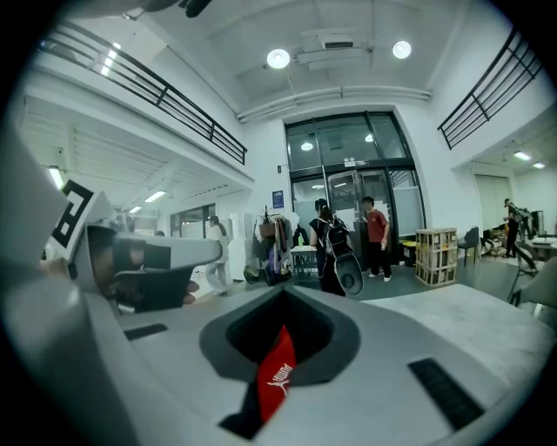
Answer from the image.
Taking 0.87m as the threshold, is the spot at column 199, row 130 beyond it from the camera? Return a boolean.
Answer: True
